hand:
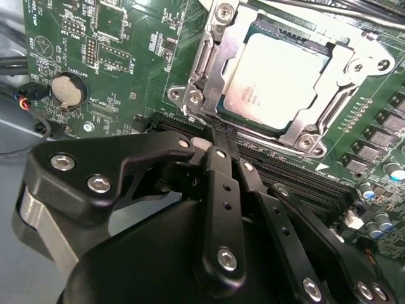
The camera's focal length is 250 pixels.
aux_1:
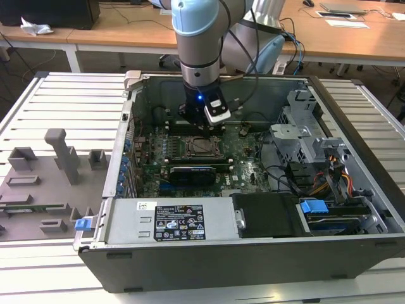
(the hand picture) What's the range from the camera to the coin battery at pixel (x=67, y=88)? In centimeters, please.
Looks like 15.5 cm.
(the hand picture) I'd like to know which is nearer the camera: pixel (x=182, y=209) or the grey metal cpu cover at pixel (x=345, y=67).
Pixel (x=182, y=209), it seems.
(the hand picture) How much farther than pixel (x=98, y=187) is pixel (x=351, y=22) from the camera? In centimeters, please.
That's about 4.6 cm.
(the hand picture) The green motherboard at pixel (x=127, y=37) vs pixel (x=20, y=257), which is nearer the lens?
Looks like pixel (x=20, y=257).
